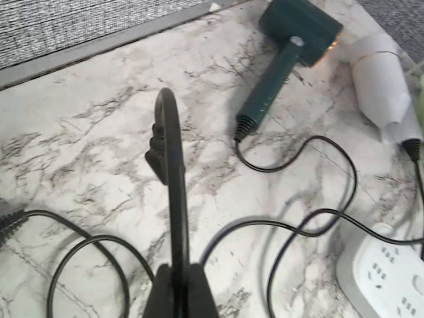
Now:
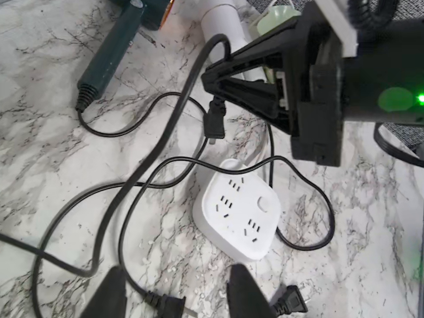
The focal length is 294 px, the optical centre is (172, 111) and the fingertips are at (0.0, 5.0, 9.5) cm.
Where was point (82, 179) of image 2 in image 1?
[235, 208]
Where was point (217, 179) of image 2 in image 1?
[369, 244]
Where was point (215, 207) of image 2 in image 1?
[367, 273]
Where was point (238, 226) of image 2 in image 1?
[391, 302]
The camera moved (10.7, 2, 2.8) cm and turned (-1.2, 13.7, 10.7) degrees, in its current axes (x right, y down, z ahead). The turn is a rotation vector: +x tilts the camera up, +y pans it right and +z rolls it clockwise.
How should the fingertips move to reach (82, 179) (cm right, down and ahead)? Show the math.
In image 1: (235, 208)
Lens distortion: small
Without the rotation = (235, 208) rotated by (1.2, -13.7, -10.7) degrees = (180, 192)
Parallax in x = 180 - 82 = 98 px
Pixels from centre = 180 - 172 = 8 px
Depth = (focal length * move right - pixels from centre * move ahead) / parallax = (294 * 10.7 - 8 * 2.8) / 98 = (3145.8 - 22.4) / 98 = 3123.4 / 98 = 31.9 cm
Right of the camera ≈ -9.8 cm
Down from the camera ≈ 6.9 cm
Offset = (right, down, depth) - fingertips = (-9.8, 6.9, 31.9) - (0.0, 5.0, 9.5) = (-9.8, 1.9, 22.4) cm
If I closed now, would that point be between the fingertips? no
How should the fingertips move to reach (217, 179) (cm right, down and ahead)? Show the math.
In image 1: (369, 244)
Lens distortion: small
Without the rotation = (369, 244) rotated by (1.2, -13.7, -10.7) degrees = (296, 193)
Parallax in x = 296 - 217 = 79 px
Pixels from centre = 296 - 172 = 124 px
Depth = (focal length * move right - pixels from centre * move ahead) / parallax = (294 * 10.7 - 124 * 2.8) / 79 = (3145.8 - 347.2) / 79 = 2798.6 / 79 = 35.4 cm
Right of the camera ≈ 5.4 cm
Down from the camera ≈ 7.7 cm
Offset = (right, down, depth) - fingertips = (5.4, 7.7, 35.4) - (0.0, 5.0, 9.5) = (5.4, 2.7, 25.9) cm
If I closed now, would that point be between the fingertips? no
